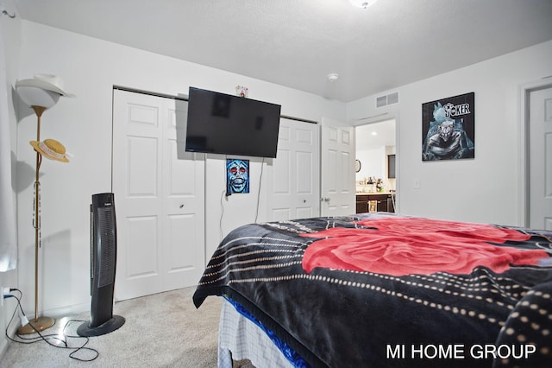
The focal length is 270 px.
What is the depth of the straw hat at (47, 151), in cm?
206.4
